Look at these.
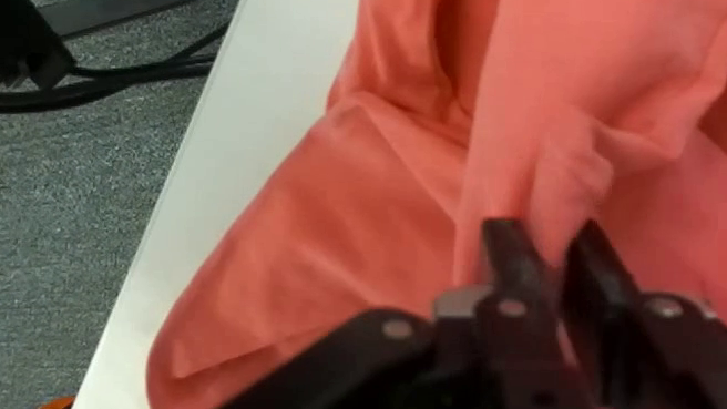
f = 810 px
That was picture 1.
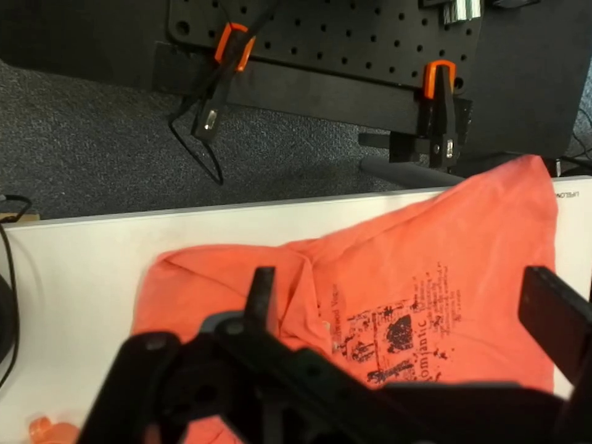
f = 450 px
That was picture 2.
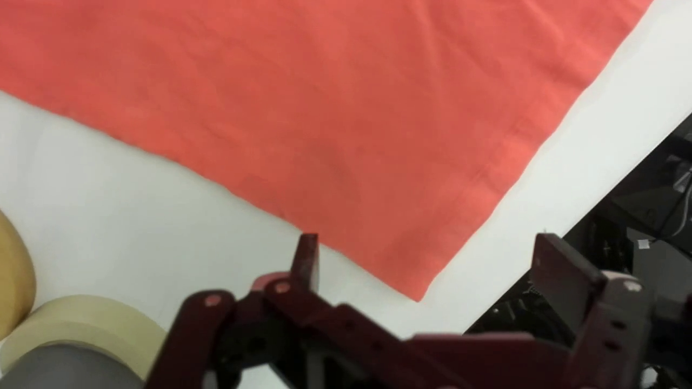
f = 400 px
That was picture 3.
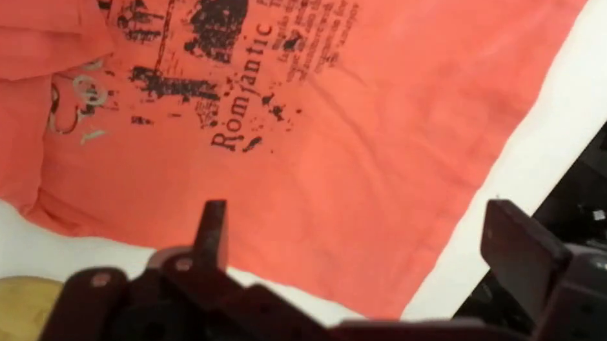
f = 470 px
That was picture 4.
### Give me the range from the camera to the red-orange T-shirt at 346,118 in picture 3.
8.4 inches

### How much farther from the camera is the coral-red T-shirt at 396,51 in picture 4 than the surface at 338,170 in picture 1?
3.1 inches

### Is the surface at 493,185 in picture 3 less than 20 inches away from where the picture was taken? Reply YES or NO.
YES

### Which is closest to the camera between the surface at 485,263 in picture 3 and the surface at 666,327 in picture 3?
the surface at 666,327 in picture 3

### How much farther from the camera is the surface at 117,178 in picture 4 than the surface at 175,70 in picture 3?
6.5 inches

